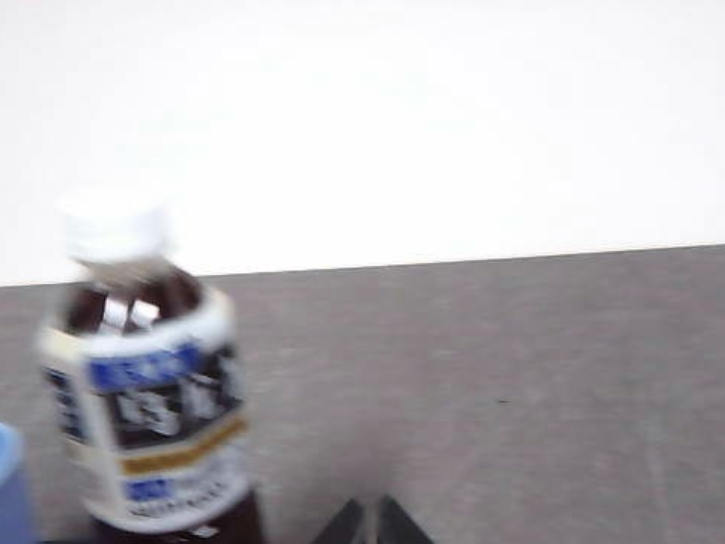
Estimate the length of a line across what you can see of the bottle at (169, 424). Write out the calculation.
Real size ~ 6.0 cm
Edge pixels: (69, 453), (243, 403)
Size in the image = sqrt((243 - 69)**2 + (453 - 403)**2) = 181 px
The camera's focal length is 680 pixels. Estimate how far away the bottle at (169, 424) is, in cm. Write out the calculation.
Distance from the camera = focal length * real size / size in the image = 680 * 6.0 / 181 = 22.5 cm
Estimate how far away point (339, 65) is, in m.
0.640
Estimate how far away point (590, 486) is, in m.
0.391
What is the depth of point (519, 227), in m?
0.711
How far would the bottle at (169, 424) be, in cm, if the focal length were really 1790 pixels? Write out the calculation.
Distance from the camera = focal length * real size / size in the image = 1790 * 6.0 / 181 = 59.3 cm
